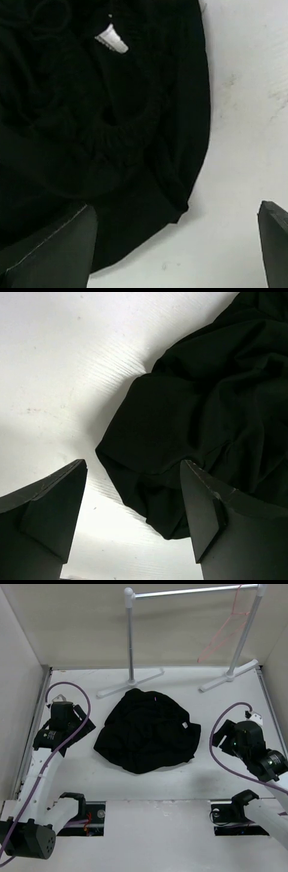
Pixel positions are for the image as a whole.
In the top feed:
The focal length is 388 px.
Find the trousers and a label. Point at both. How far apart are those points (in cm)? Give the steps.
Trousers: at (22, 110), depth: about 33.1 cm
Label: at (112, 37), depth: about 32.9 cm
Gap across the image: about 10.0 cm
Depth gap = 33.1 - 32.9 = 0.2 cm
Distance = sqrt(gap across the image^2 + depth gap^2) = sqrt(10.0^2 + 0.2^2) = 10.0 cm
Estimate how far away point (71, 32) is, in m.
0.330
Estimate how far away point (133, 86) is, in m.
0.317
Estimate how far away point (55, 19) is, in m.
0.330
